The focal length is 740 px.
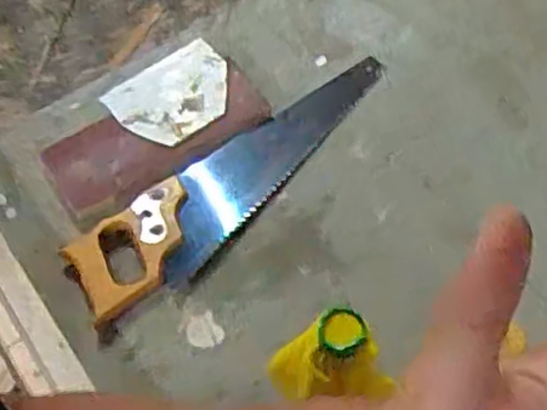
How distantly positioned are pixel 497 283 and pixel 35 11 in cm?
222.6

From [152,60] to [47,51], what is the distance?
139.1 cm

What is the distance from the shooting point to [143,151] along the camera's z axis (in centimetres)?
78.2

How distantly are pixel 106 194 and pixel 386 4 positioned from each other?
41.2 centimetres

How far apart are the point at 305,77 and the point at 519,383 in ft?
2.106

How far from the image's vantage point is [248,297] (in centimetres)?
70.4

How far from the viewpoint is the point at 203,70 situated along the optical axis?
83.5 cm

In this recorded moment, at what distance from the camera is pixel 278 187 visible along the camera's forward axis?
75.6cm

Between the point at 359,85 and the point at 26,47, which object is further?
the point at 26,47

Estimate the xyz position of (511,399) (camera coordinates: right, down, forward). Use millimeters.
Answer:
(74, 61, 231)

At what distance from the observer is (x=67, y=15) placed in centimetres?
218.4

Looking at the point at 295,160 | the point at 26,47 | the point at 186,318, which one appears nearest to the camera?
the point at 186,318

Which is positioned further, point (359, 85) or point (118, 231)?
point (359, 85)

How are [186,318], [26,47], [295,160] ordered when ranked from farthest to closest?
[26,47], [295,160], [186,318]

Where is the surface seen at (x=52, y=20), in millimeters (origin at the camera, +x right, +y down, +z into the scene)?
(-648, -544, 2195)

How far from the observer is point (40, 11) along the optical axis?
219.9 cm

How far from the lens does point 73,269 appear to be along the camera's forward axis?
715 mm

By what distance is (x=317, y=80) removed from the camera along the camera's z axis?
2.747 feet

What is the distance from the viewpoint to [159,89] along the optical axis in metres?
0.828

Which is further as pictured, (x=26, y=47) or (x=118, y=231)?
(x=26, y=47)

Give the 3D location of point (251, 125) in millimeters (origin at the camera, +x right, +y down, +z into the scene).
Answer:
(-23, -84, 787)

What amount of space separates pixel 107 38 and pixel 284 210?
5.136ft

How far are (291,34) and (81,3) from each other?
59.23 inches
